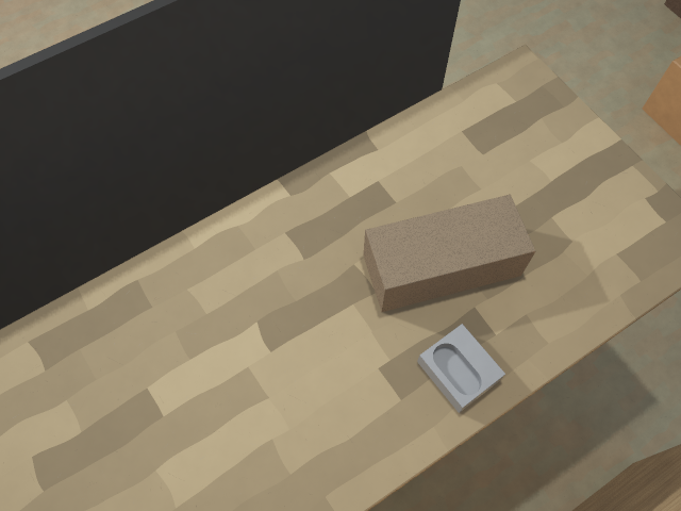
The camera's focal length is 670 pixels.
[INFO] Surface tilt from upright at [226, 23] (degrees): 0
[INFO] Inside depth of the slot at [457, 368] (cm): 1.9
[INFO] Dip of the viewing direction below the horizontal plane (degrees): 64
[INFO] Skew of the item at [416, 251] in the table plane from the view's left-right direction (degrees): 15
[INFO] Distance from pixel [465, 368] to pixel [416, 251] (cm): 19.6
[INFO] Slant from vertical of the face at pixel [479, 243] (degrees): 90
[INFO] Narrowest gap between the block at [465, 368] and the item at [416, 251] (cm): 6.4
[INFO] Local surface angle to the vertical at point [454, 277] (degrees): 1
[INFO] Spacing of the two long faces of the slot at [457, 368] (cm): 4.3
